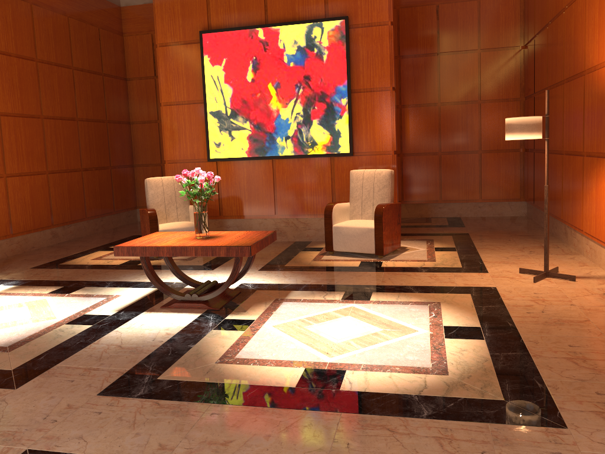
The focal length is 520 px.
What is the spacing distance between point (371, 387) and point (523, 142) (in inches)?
266

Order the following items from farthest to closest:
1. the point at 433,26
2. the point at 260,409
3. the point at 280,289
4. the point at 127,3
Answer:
the point at 127,3, the point at 433,26, the point at 280,289, the point at 260,409

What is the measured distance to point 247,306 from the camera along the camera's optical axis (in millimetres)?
4236

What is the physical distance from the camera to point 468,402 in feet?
8.25

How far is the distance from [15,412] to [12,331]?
4.74ft

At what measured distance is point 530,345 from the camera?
3.18 metres

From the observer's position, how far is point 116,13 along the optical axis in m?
9.49

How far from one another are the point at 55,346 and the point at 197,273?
81.0 inches

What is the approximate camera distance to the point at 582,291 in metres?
4.23

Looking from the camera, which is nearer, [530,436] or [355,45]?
[530,436]

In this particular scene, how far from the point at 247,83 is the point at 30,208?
3.50 metres

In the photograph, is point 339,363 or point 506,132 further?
point 506,132

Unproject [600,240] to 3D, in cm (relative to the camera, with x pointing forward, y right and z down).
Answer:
(487, 277, 32)

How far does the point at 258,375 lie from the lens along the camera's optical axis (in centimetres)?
293

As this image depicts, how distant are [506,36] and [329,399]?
24.1 feet

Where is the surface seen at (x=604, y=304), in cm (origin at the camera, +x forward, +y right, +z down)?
(389, 225, 73)

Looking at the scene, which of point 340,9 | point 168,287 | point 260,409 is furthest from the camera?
point 340,9

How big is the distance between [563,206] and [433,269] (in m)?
2.04

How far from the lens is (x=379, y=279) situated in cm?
489

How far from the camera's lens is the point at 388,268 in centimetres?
534

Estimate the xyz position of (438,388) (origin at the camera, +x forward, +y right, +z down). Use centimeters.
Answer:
(267, 69, 93)

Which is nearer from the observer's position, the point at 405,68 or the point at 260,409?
the point at 260,409

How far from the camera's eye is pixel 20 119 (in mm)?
7150
